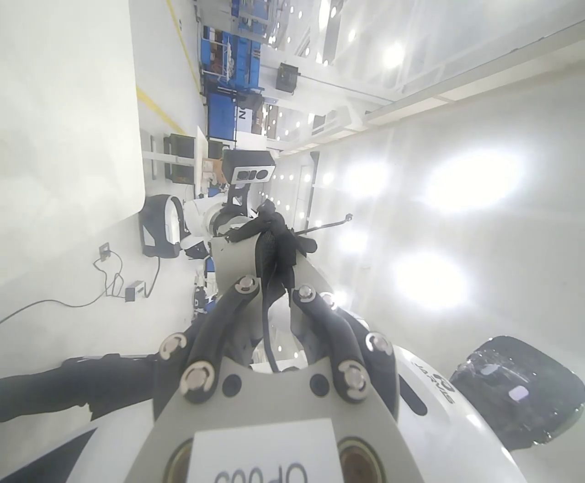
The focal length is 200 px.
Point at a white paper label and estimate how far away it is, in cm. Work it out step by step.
Location: (299, 452)
Edges: (192, 450), (337, 450)
Apparent span = 337 - 192 = 145 px
True span ≈ 3.5 cm
Distance = focal length * true span / apparent span = 200 * 3.5 / 145 = 4.8 cm
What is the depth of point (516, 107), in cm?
315.2
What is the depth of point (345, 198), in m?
5.653
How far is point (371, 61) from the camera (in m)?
4.787
